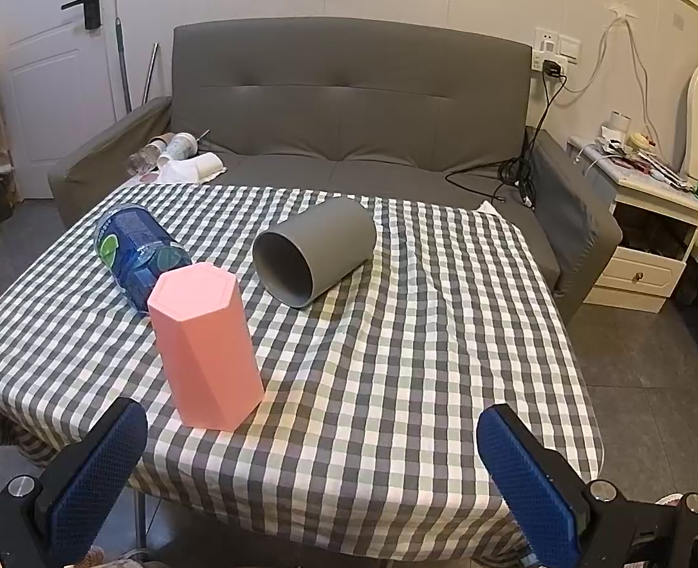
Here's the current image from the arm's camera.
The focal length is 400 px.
**What's the distance from my viewpoint to the point at (x=149, y=466)? In mm, please.**
It's 224 mm away.

**What depth would a depth sensor at the camera report for the grey sofa located at (x=353, y=114)? In mm, please.**
1141 mm, roughly.

**distance from camera to the point at (x=225, y=406)? In mm, please.**
It's about 231 mm away.

**In this picture, how far from the camera is the point at (x=184, y=451)? In mm, please.**
Looks like 226 mm.

**i need the depth for the point at (x=110, y=548)
In mm, please.**
I'd say 528 mm.

**Any idea how far the point at (x=225, y=406) is from the grey sofa located at (x=353, y=114)? In mm, please.**
The distance is about 1091 mm.

